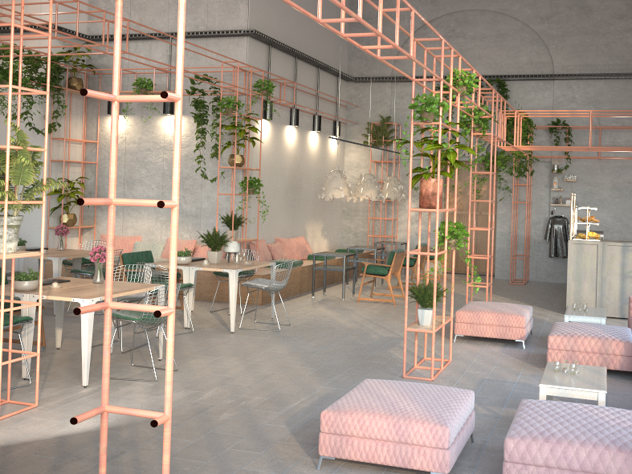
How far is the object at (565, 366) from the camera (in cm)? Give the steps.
Edge pixels: (554, 367), (579, 370)
Real size ≈ 21.0 cm
Apparent size = sqrt((579 - 554)^2 + (370 - 367)^2) = 25 px
Focal length ≈ 710 px
Depth = focal length * real size / apparent size = 710 * 21.0 / 25 = 596.4 cm
